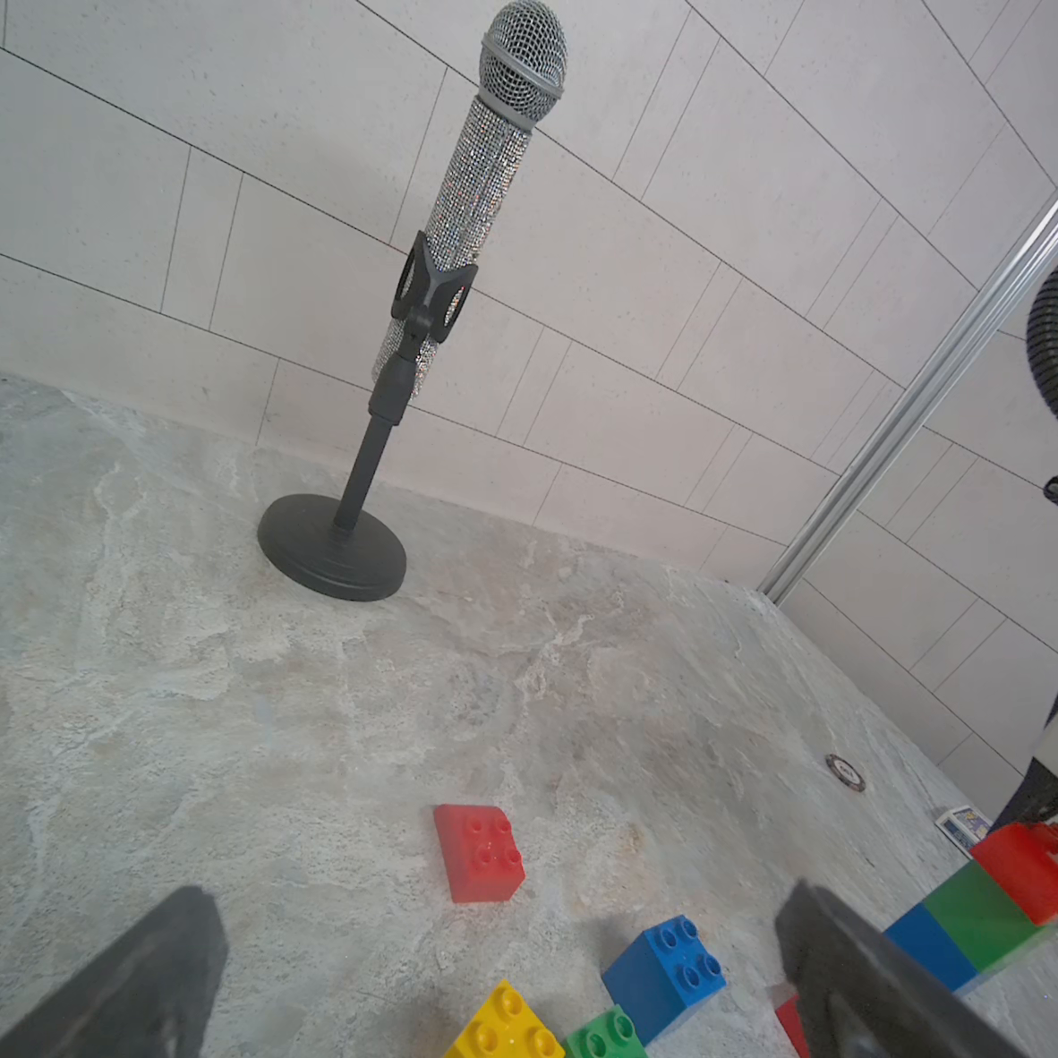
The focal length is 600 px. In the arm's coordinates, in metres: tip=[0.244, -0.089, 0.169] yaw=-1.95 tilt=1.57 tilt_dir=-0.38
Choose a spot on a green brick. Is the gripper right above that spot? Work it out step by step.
Green brick: at (974, 911)
Where the gripper would land: below the picture
Gap right in the picture ~ 0.294 m
Gap up in the picture ~ 0.131 m
Picture right, in the arm's axes = (cos(yaw), sin(yaw)) = (cos(-1.95), sin(-1.95)) = (-0.370, -0.929)
Picture up, in the arm's axes = (-sin(yaw), cos(yaw)) = (0.929, -0.370)
Move = gap right * picture right + gap up * picture up = 0.294 * (-0.370, -0.929) + 0.131 * (0.929, -0.370) = (0.013, -0.322) m
Goal = tip + move = (0.244, -0.089) + (0.013, -0.322) = (0.257, -0.411) m
Length of the move = sqrt(0.013**2 + (-0.322)**2) = 0.322 m
Lined up (within 0.02 m)? 0.322 >= 0.02, so no
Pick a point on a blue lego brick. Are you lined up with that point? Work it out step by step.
Blue lego brick: at (664, 975)
Where the gripper would land: below the picture
Gap right in the picture ~ 0.134 m
Gap up in the picture ~ 0.091 m
Picture right, in the arm's axes = (cos(yaw), sin(yaw)) = (cos(-1.95), sin(-1.95)) = (-0.370, -0.929)
Picture up, in the arm's axes = (-sin(yaw), cos(yaw)) = (0.929, -0.370)
Move = gap right * picture right + gap up * picture up = 0.134 * (-0.370, -0.929) + 0.091 * (0.929, -0.370) = (0.035, -0.158) m
Goal = tip + move = (0.244, -0.089) + (0.035, -0.158) = (0.279, -0.247) m
Length of the move = sqrt(0.035**2 + (-0.158)**2) = 0.162 m
Lined up (within 0.02 m)? 0.162 >= 0.02, so no
